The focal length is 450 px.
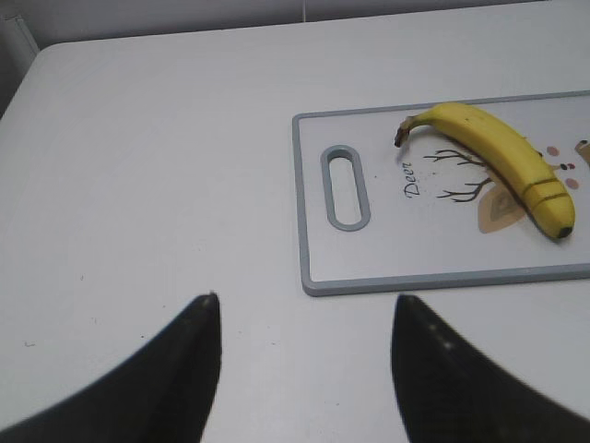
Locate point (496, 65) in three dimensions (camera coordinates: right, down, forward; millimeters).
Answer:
(241, -171, 553)

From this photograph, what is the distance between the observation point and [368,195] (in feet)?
1.412

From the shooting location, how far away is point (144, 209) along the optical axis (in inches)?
17.56

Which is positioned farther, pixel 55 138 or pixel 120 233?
pixel 55 138

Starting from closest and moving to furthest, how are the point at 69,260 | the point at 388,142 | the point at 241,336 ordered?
1. the point at 241,336
2. the point at 69,260
3. the point at 388,142

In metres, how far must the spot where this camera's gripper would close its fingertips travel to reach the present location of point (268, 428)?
0.227

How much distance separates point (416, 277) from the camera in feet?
1.214

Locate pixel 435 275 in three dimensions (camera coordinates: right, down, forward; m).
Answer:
(0.113, 0.056, 0.371)

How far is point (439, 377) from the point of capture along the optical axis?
0.085 meters

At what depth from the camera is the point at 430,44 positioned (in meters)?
0.593

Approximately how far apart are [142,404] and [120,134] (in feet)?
1.635

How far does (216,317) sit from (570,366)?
1.028ft

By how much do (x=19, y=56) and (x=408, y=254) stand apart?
2.021ft

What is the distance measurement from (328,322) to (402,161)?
0.187m

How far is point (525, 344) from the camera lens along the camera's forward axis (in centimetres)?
33.7

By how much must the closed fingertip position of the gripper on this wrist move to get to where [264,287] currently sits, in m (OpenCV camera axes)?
(-0.030, 0.035, 0.261)

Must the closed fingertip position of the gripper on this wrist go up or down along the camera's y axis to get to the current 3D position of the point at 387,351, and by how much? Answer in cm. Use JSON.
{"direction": "down", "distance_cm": 7.5}

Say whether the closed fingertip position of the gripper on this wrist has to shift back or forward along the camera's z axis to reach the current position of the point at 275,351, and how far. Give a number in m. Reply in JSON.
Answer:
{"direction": "forward", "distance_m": 0.226}

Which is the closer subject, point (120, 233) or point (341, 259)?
point (341, 259)

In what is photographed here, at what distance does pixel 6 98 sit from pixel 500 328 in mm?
681

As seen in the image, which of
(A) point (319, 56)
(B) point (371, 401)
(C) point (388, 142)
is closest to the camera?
(B) point (371, 401)

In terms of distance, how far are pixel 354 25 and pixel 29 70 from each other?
17.77 inches

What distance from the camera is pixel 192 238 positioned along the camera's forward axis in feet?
1.376

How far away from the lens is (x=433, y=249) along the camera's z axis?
386 millimetres

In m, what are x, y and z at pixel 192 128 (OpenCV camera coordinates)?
(-0.121, -0.090, 0.520)

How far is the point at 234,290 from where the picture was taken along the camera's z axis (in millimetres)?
382

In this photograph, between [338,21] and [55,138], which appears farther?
[338,21]
